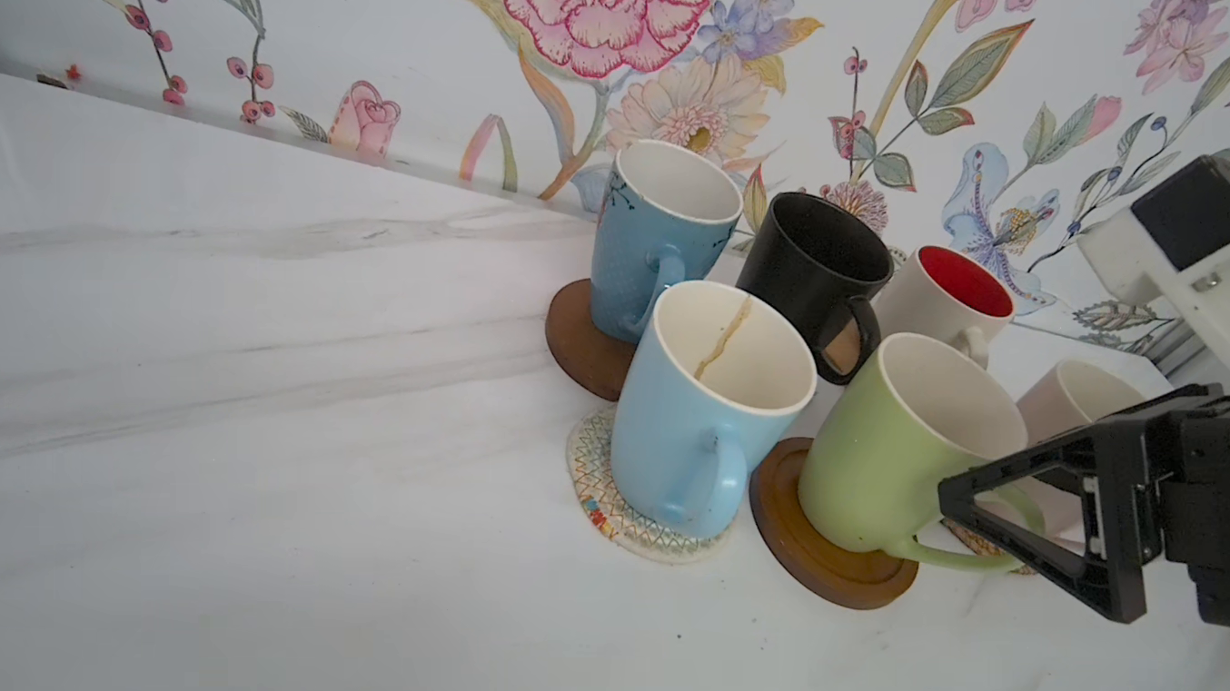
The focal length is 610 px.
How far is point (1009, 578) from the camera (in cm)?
40.2
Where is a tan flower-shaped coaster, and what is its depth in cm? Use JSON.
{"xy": [645, 537], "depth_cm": 32.8}
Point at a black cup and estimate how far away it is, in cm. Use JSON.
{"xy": [820, 268], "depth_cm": 36.3}
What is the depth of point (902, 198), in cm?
59.8
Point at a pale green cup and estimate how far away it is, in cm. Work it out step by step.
Pixel: (899, 453)
Edge pixels: (902, 557), (939, 341)
Span in pixels = sqrt((939 - 902)^2 + (557 - 341)^2) = 219 px
Actual span ≈ 11.3 cm
Distance from the camera = focal length * actual span / span in pixels = 610 * 11.3 / 219 = 31.5 cm
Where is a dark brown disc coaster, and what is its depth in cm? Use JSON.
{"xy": [845, 578], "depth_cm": 34.8}
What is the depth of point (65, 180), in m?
0.372
